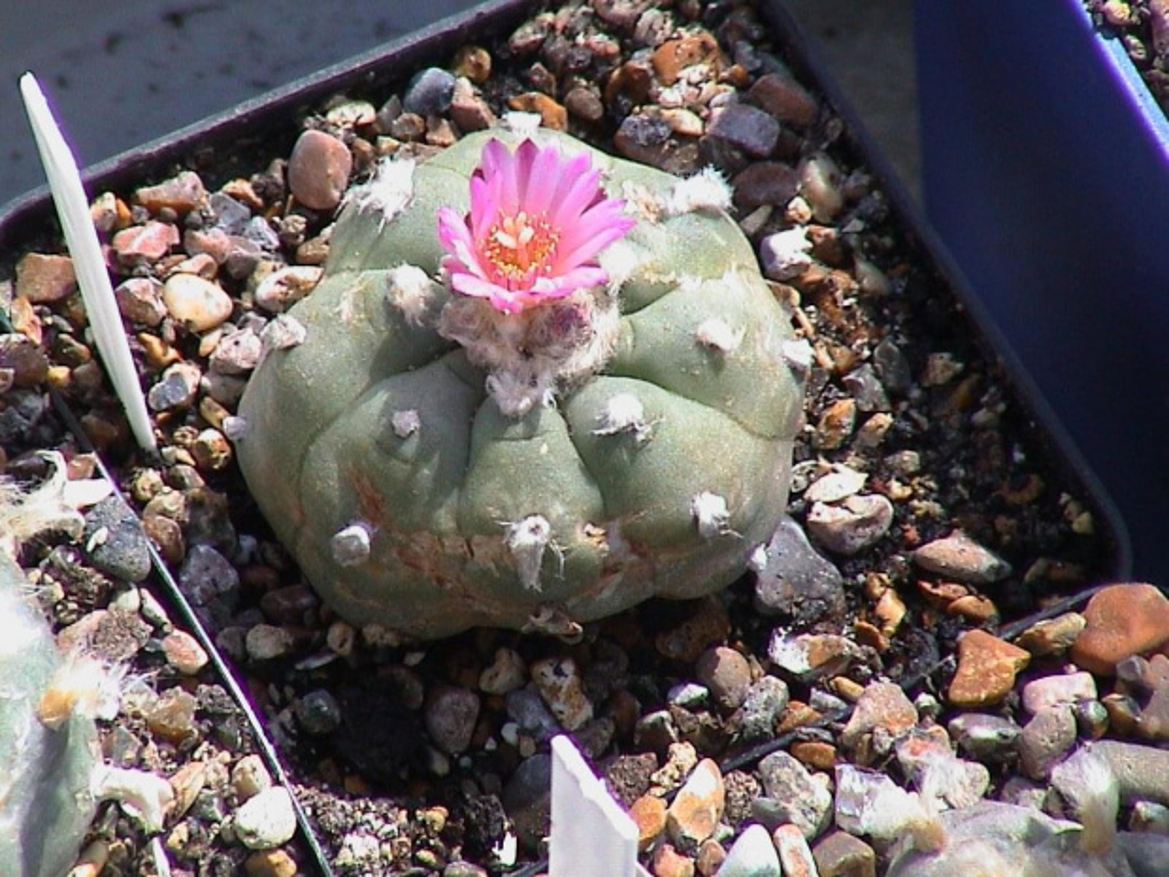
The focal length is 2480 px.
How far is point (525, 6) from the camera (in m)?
0.316
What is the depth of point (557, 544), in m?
0.251
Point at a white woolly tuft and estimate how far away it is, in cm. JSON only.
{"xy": [528, 547], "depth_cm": 24.7}
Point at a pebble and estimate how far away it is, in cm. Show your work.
Location: (798, 578)
Opposite edges: (773, 534), (819, 619)
Span in pixels = √((819 - 773)² + (619 - 534)²) = 97 px
Actual span ≈ 1.1 cm
Distance = focal length × actual span / span in pixels = 2480 × 1.1 / 97 = 28.1 cm
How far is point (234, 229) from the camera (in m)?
0.302
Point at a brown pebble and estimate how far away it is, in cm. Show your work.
Location: (962, 561)
Opposite edges: (915, 551), (1009, 570)
Span in pixels = √((1009 - 915)² + (570 - 551)²) = 96 px
Actual span ≈ 1.1 cm
Distance = focal length × actual span / span in pixels = 2480 × 1.1 / 96 = 28.4 cm
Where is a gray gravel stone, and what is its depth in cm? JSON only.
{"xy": [117, 540], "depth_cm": 26.8}
